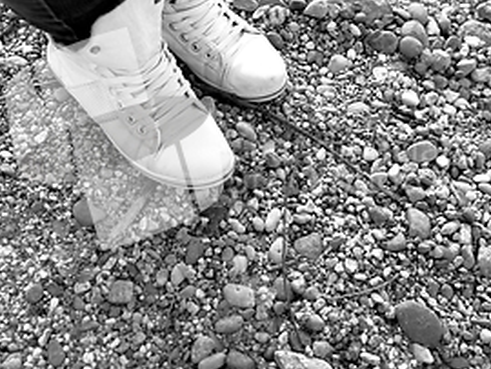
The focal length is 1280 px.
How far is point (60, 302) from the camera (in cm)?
144.5
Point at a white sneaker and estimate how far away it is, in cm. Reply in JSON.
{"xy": [144, 95], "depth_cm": 144.2}
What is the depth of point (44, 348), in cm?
141.5
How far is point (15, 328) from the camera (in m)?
1.429
